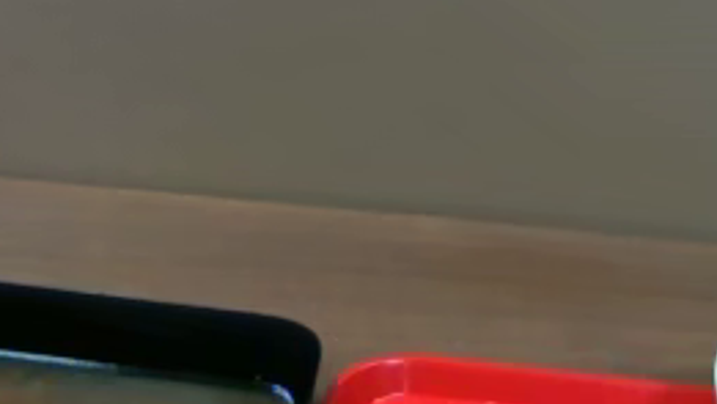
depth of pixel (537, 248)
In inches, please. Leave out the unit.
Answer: 23.6
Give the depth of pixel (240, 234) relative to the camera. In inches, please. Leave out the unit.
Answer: 22.3
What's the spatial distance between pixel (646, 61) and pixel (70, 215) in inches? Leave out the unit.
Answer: 15.1
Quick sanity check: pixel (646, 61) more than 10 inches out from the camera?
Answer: Yes.
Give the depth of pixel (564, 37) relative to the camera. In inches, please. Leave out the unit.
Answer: 23.2
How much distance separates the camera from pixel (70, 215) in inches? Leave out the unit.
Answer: 22.1
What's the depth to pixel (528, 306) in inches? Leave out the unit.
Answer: 20.6
